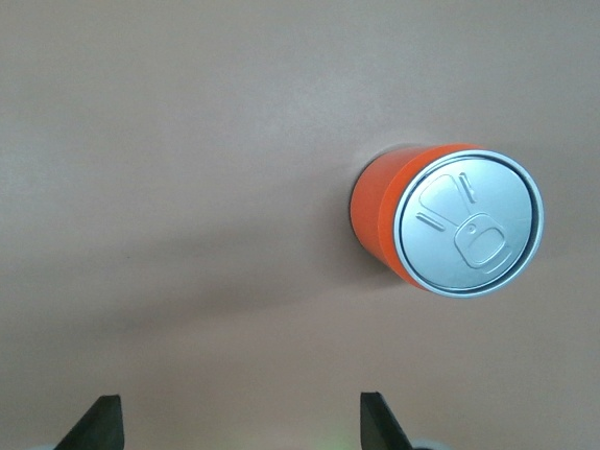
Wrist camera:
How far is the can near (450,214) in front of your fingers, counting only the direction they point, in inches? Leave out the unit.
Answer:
10.9
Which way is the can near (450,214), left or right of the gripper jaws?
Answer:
right
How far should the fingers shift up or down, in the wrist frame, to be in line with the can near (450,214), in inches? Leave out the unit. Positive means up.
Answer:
+2.7
